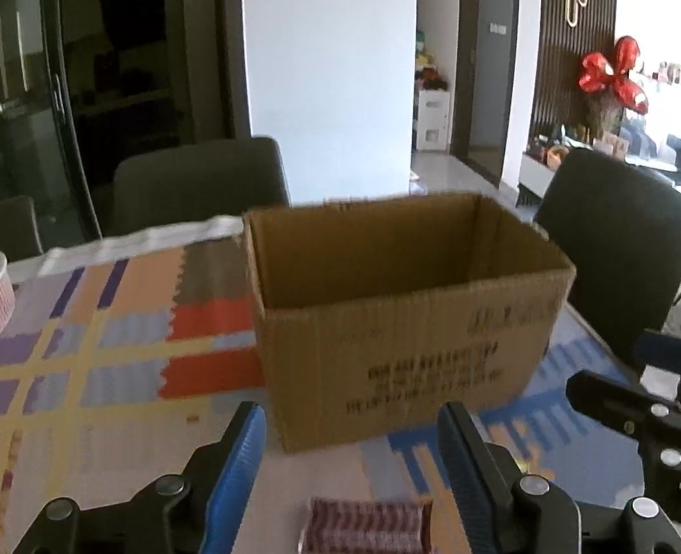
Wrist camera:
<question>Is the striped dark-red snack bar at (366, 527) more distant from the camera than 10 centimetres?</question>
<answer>yep</answer>
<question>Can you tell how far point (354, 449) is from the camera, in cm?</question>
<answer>30.5 centimetres</answer>
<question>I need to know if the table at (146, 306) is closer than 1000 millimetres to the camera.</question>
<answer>yep</answer>
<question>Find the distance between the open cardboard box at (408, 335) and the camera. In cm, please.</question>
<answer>24.6 centimetres</answer>
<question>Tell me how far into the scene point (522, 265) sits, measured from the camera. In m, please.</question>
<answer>0.325 metres</answer>
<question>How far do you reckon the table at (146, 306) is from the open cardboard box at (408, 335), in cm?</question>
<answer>37.5 centimetres</answer>
